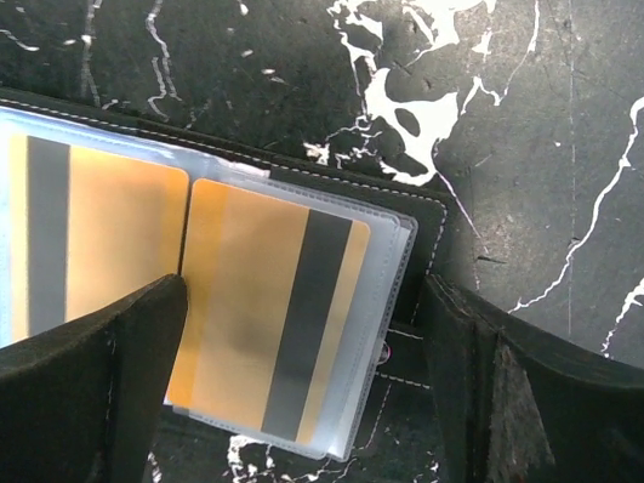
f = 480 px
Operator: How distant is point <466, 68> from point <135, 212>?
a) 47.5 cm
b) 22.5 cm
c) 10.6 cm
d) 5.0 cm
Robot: c
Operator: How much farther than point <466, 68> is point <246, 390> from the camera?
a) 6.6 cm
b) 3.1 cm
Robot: b
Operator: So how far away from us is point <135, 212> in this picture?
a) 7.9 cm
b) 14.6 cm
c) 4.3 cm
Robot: b
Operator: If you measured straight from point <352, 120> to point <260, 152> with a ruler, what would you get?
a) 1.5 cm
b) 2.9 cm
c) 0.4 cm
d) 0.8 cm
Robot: b
